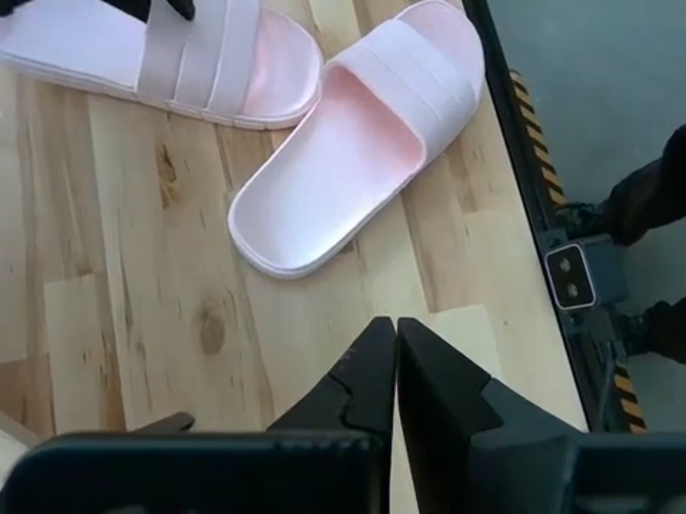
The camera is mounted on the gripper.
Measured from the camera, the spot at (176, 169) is 354 millimeters away.
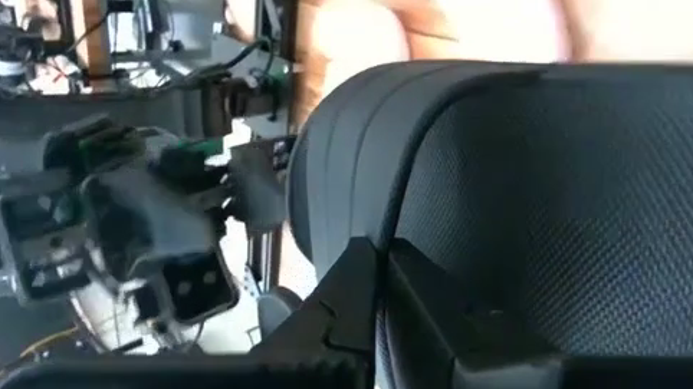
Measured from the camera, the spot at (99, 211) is 248 millimeters away.
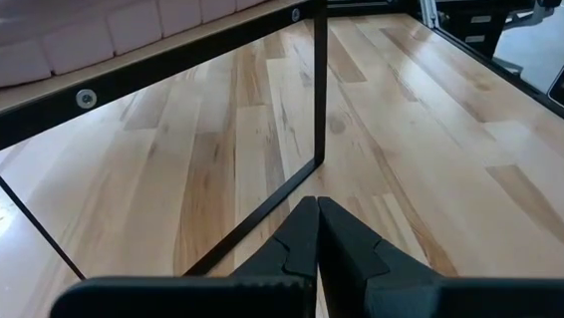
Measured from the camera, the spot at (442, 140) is 322 millimeters away.
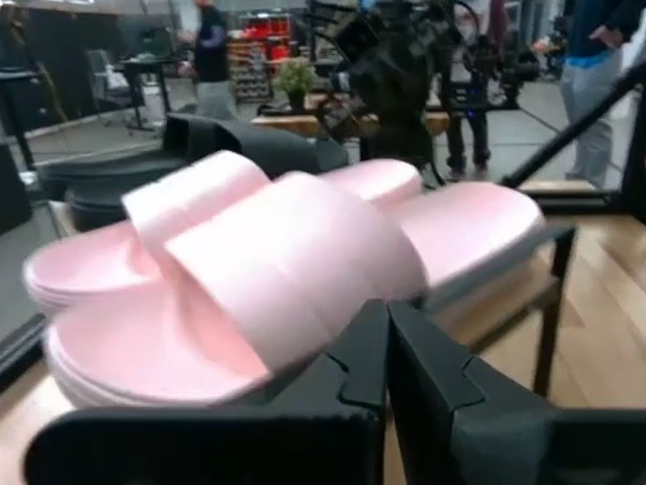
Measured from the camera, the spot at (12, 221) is 3390 millimeters away.
